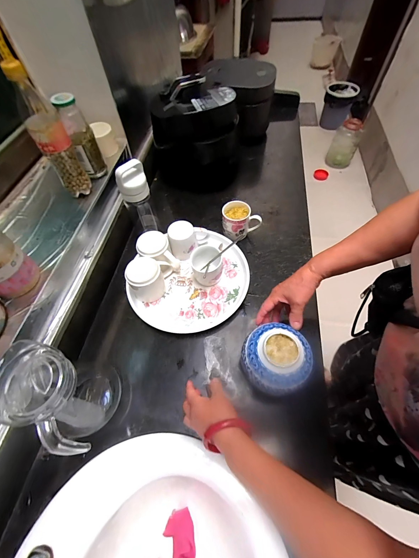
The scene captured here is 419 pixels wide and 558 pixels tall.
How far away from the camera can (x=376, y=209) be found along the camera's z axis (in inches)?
67.41

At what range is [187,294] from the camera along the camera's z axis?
613 millimetres

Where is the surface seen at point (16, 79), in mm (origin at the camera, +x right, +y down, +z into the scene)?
(-312, -321, 390)

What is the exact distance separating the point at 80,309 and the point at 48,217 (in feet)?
0.702

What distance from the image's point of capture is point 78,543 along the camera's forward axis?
37.2 cm

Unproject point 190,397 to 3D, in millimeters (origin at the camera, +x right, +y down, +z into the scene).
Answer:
(-33, 204, 412)

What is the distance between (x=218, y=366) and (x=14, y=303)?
39.6cm

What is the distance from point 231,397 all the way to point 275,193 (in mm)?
658

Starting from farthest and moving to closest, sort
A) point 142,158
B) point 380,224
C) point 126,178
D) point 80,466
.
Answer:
point 142,158, point 126,178, point 80,466, point 380,224

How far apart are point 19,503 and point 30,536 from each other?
0.196ft

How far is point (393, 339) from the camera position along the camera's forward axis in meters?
0.305

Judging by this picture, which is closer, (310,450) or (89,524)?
(89,524)

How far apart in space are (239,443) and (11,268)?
17.56 inches

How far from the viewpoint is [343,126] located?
66.35 inches

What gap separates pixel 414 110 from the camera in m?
1.194

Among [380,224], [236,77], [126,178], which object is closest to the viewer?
[380,224]

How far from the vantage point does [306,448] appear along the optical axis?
694 mm

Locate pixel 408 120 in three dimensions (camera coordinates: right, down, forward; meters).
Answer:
(1.015, -0.809, 1.224)

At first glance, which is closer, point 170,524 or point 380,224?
point 380,224

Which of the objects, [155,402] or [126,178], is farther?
[126,178]

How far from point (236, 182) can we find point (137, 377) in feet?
2.241

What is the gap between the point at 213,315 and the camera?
0.576 m

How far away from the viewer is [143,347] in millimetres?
540
